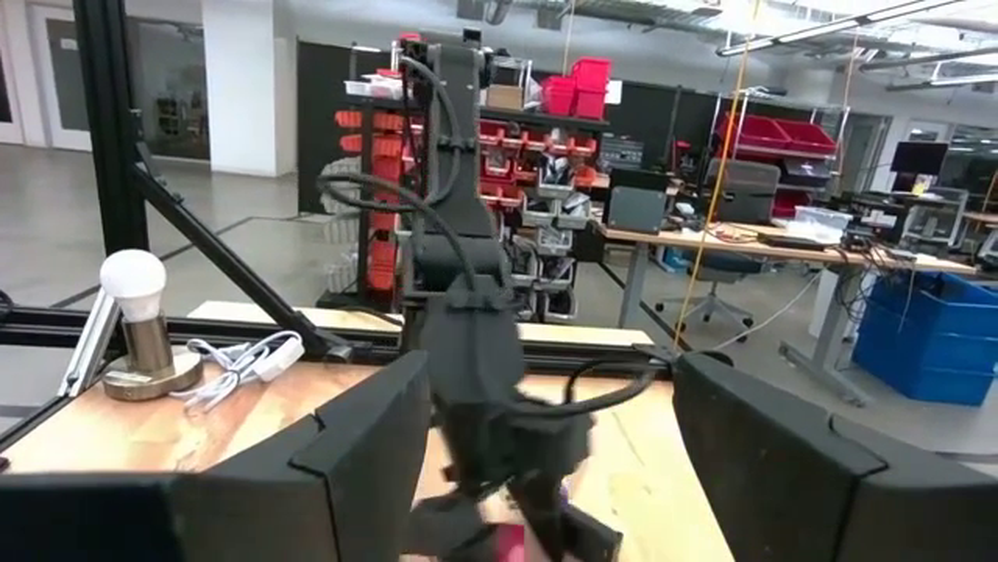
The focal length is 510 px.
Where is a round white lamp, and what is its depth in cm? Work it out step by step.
Position in the image: (158, 372)
Opposite edges: (149, 254), (153, 398)
Size in pixels = √((153 - 149)² + (398 - 254)²) = 144 px
Real size ≈ 15.6 cm
Distance = focal length · real size / size in pixels = 510 · 15.6 / 144 = 55.2 cm
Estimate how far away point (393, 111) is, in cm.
258.9
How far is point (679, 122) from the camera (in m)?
4.87
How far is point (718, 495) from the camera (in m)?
0.09
